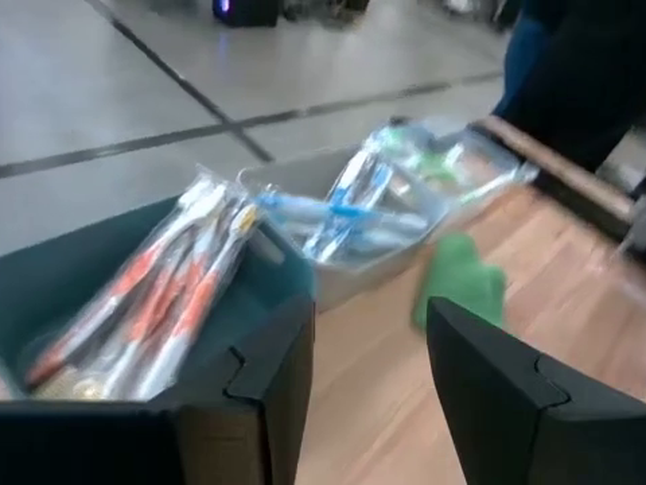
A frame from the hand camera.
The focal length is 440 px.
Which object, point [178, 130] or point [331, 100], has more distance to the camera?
point [331, 100]

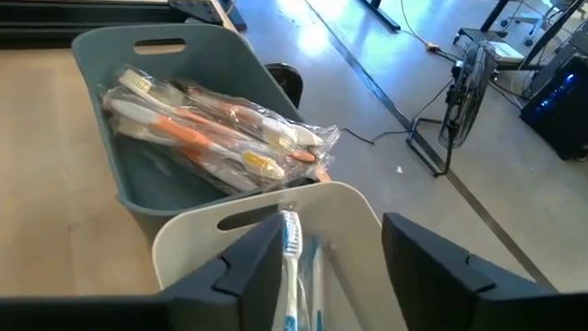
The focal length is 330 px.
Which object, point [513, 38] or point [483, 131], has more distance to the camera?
point [513, 38]

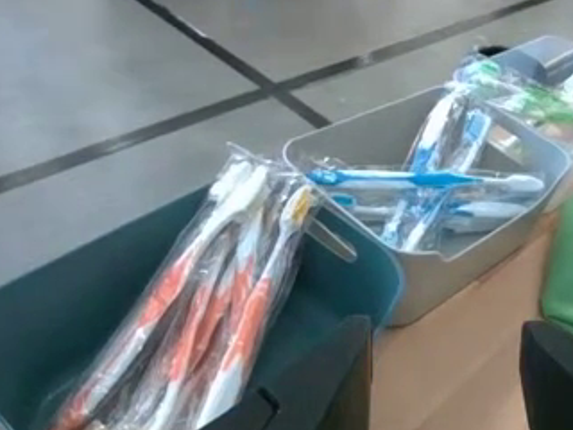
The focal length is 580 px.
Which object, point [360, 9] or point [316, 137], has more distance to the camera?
point [360, 9]

